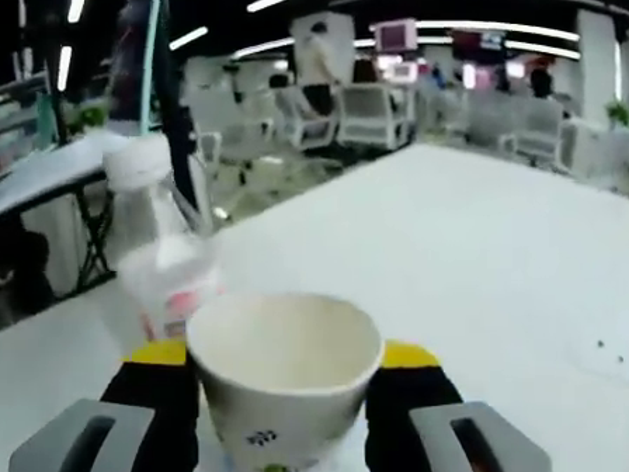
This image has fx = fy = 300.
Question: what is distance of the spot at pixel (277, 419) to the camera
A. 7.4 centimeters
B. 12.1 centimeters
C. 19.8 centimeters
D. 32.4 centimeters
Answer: A

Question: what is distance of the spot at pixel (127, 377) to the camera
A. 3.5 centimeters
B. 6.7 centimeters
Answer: B

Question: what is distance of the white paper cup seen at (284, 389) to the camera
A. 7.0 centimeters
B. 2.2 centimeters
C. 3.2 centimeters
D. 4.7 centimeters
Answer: A

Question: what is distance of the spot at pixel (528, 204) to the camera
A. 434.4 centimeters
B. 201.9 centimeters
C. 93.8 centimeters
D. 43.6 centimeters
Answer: D

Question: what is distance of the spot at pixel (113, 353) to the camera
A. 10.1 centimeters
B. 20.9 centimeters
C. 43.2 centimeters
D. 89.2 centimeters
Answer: B

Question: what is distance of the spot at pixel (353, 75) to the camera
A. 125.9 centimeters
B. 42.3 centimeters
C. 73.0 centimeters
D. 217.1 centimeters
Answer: D

